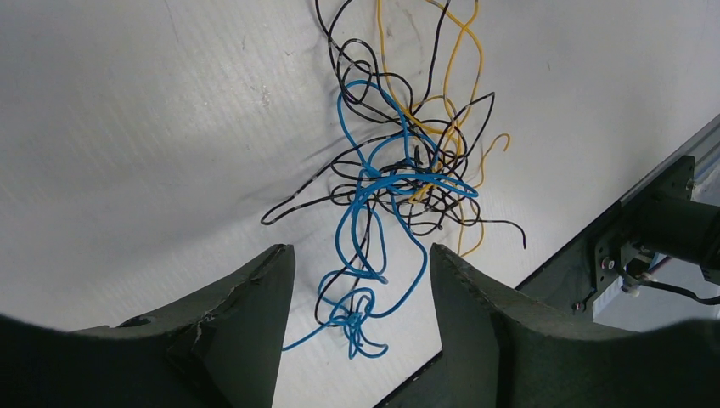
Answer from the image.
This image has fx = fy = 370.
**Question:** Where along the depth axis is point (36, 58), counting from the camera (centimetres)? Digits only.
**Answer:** 12.8

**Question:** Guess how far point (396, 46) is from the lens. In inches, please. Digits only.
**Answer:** 7.8

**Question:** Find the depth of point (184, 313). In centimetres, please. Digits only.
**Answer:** 7.8

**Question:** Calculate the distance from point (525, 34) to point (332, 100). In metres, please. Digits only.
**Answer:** 0.149

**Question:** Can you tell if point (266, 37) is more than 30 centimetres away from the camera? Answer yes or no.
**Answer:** no

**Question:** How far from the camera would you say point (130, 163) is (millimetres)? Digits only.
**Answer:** 151

